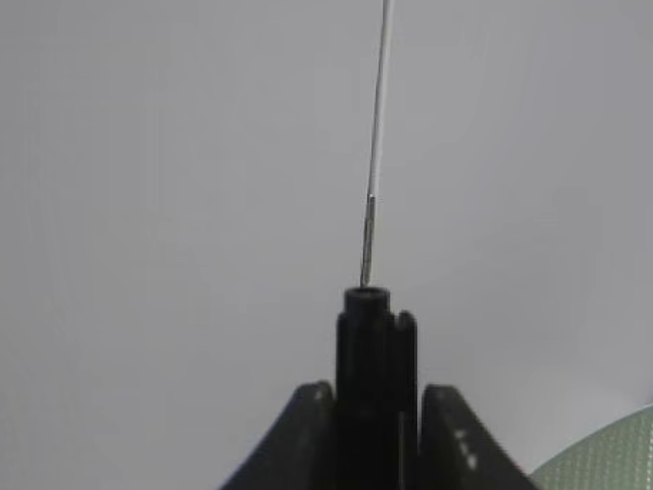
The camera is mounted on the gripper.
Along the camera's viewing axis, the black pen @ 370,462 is 4.2 in out.
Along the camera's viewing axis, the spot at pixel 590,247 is 18.9 in out.
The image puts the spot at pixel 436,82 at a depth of 13.6 in.
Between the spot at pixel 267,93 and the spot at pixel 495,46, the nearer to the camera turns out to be the spot at pixel 267,93.
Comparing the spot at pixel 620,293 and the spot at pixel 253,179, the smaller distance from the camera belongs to the spot at pixel 253,179.
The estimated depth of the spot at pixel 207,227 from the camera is 11.0 in.
